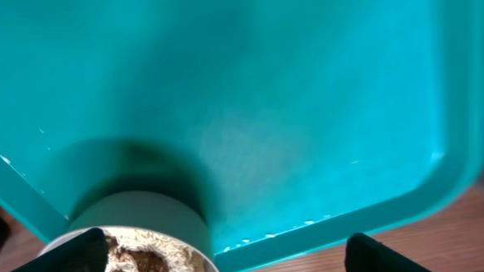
Operator: In the direction the fingers point, how far is the off-white bowl @ (140, 239) ahead of the jaws? (in inches) Digits only.
Robot: 3.0
Operator: How far laterally do the gripper fingers have to travel to be aligned with the off-white bowl @ (140, 239)? (in inches) Digits only. Count right as positive.
Robot: -2.5
